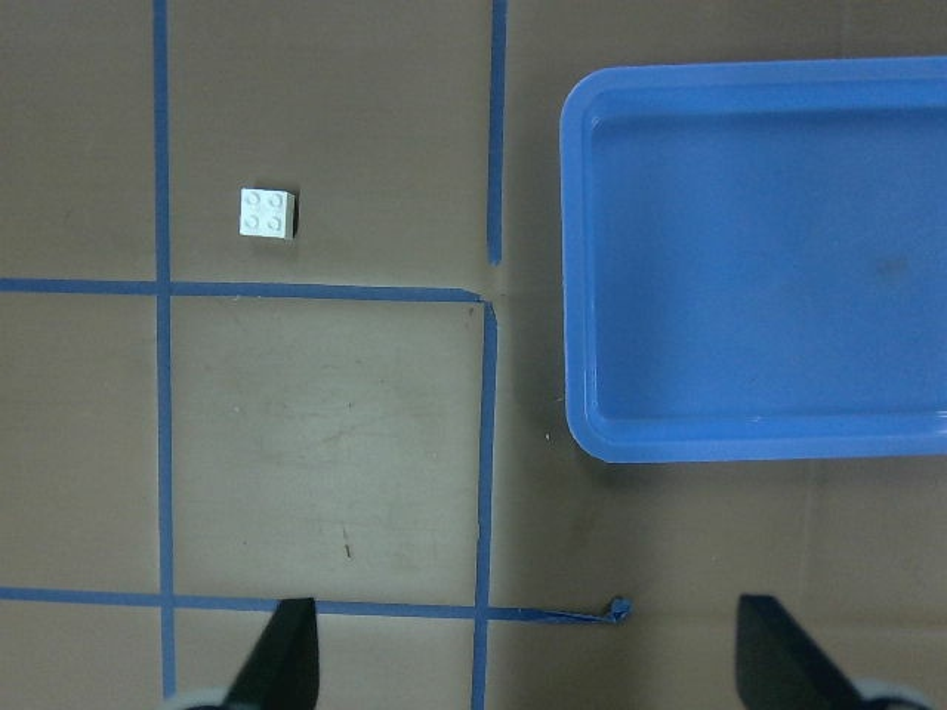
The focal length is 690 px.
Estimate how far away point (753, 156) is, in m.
0.481
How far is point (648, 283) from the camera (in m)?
0.491
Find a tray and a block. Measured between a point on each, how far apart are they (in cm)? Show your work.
Tray: at (755, 207), depth ≈ 48.4 cm
Block: at (264, 207), depth ≈ 47.8 cm
Difference in the image plane ≈ 34.5 cm
Depth difference = 48.4 - 47.8 = 0.6 cm
Total distance = √(difference in the image plane² + depth difference²) = √(34.5² + 0.6²) = 34.5 cm
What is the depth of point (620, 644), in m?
0.519
